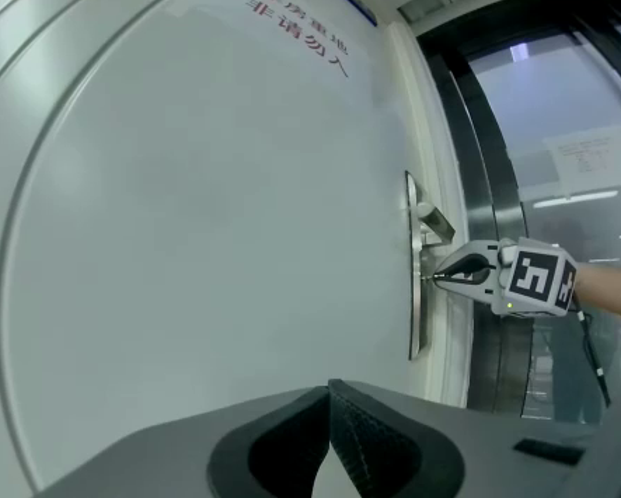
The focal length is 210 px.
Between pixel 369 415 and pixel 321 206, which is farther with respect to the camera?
pixel 321 206

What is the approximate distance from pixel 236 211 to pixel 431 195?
41.1cm

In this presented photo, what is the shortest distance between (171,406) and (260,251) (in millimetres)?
125

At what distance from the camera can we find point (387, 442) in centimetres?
5.3

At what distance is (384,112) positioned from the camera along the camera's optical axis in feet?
1.20

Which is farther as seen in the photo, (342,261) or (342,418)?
(342,261)

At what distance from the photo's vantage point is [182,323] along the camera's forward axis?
118 millimetres

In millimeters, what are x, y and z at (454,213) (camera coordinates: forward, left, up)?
(410, -315, 87)

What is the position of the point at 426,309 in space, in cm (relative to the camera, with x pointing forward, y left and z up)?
(32.9, -20.5, -10.2)

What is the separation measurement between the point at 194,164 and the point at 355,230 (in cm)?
17.5

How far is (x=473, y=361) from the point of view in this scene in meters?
0.47

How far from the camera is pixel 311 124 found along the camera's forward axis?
0.751 ft

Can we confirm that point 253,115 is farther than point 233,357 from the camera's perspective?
Yes

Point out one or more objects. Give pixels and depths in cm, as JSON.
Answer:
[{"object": "lock plate", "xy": [414, 278], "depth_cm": 31.9}]

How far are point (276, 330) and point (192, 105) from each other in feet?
0.63

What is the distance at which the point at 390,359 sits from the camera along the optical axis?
9.92 inches

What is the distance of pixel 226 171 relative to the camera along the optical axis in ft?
0.52

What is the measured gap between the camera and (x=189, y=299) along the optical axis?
4.92 inches
